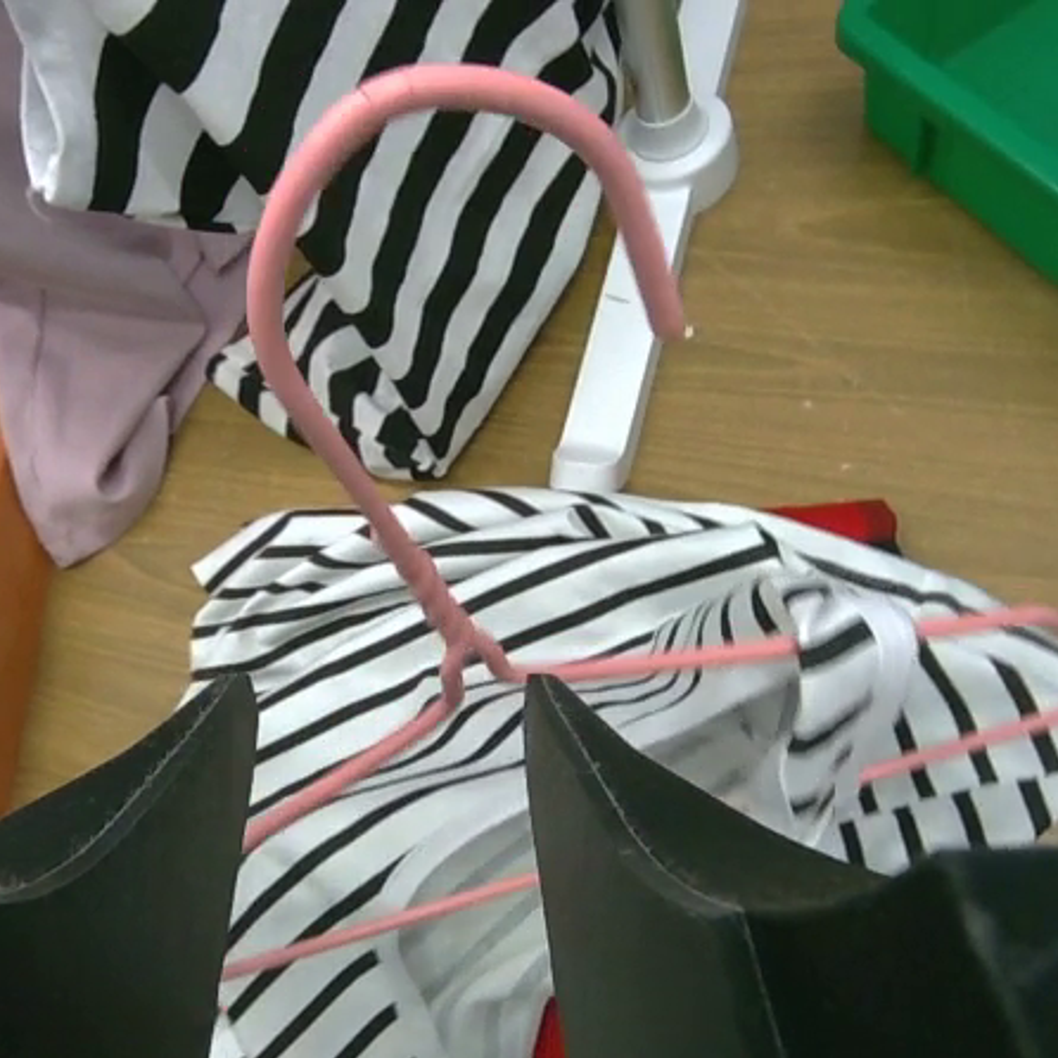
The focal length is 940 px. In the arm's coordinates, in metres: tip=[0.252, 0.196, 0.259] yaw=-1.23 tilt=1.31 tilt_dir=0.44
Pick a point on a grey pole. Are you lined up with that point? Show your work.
Grey pole: pixel (663, 96)
Where the gripper would land if lowered vertically: (624, 864)
Gap right in the image ≈ 0.058 m
Gap up in the image ≈ 0.313 m
Image right, in the arm's axes = (cos(yaw), sin(yaw)) = (cos(-1.23), sin(-1.23)) = (0.334, -0.942)
Image up, in the arm's axes = (-sin(yaw), cos(yaw)) = (0.942, 0.334)
Move = gap right × image right + gap up × image up = 0.058 × (0.334, -0.942) + 0.313 × (0.942, 0.334) = (0.314, 0.050) m
Target = tip + move = (0.252, 0.196) + (0.314, 0.050) = (0.566, 0.246) m
Length of the move = √(0.314² + 0.050²) = 0.318 m
Lined up (within 0.02 m)? 0.318 ≥ 0.02, so no
